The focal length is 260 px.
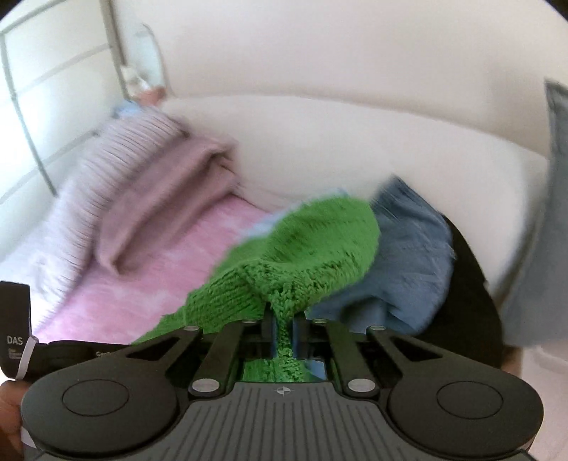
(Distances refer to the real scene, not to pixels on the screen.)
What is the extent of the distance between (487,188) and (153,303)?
2.201ft

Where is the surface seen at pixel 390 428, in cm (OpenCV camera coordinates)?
(2.1, 3.7, 4.1)

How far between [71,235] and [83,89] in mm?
1733

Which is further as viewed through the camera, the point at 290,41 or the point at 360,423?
the point at 290,41

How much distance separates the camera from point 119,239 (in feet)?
1.817

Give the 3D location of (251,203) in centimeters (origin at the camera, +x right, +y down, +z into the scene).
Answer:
(-9.4, -11.9, 72.3)

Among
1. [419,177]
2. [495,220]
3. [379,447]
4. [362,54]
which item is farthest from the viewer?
[362,54]

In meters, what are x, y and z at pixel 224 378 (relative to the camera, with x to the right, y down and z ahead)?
(-0.015, 0.034, 0.060)

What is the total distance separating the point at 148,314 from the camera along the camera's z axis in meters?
0.507

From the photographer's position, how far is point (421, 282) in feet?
0.748

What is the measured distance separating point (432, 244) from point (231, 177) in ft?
1.925

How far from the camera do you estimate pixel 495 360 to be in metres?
0.270

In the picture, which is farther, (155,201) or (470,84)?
(155,201)

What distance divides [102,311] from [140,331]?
15.6 centimetres

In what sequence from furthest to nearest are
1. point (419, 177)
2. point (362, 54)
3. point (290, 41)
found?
point (290, 41) > point (362, 54) > point (419, 177)

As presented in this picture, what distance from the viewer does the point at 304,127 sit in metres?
0.501

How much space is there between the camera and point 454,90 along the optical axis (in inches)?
14.72

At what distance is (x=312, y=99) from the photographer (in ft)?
1.635

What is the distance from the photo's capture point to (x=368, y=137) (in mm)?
420

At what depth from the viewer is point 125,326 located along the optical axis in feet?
1.609

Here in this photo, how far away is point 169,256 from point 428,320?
1.923ft

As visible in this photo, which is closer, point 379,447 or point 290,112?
point 379,447

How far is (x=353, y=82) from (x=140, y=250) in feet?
2.238
